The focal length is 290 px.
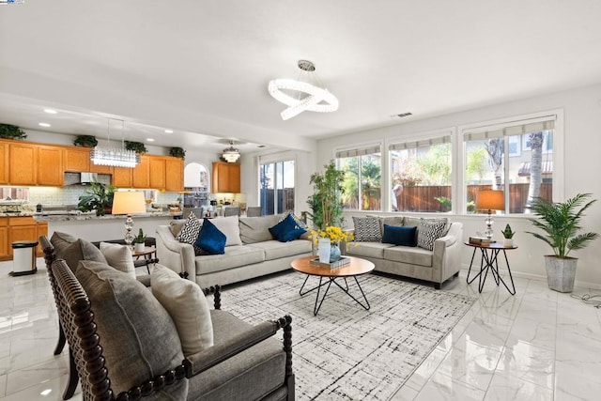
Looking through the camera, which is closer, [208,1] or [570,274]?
[208,1]

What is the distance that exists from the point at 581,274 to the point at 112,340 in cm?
545

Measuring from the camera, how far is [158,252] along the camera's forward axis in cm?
409

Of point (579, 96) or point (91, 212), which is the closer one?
point (579, 96)

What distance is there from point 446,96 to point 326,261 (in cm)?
302

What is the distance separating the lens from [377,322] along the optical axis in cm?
283

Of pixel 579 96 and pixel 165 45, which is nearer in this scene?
pixel 165 45

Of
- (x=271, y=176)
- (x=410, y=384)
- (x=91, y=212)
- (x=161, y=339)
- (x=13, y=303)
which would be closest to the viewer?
(x=161, y=339)

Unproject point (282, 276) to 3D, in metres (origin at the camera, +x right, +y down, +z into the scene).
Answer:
(-0.28, 1.17, 4.48)

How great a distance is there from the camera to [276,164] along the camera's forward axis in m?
8.54

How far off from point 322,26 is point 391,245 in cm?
326

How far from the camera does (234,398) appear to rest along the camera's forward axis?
127cm

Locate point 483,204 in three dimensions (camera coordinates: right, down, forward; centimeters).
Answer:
(242, 5, 386)

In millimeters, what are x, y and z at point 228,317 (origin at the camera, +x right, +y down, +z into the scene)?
(-448, 733, 1818)

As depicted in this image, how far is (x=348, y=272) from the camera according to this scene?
9.99ft

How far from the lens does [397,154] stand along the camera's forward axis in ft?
19.6

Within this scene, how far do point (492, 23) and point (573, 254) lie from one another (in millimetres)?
3522

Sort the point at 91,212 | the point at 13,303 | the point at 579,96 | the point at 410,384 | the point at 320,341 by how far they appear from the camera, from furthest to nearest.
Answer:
the point at 91,212 → the point at 579,96 → the point at 13,303 → the point at 320,341 → the point at 410,384

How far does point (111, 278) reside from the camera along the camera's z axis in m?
1.04

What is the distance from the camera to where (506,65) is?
129 inches

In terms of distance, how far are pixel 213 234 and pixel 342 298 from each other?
1867 mm

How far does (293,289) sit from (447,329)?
1.84m

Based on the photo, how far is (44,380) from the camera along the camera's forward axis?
196 cm
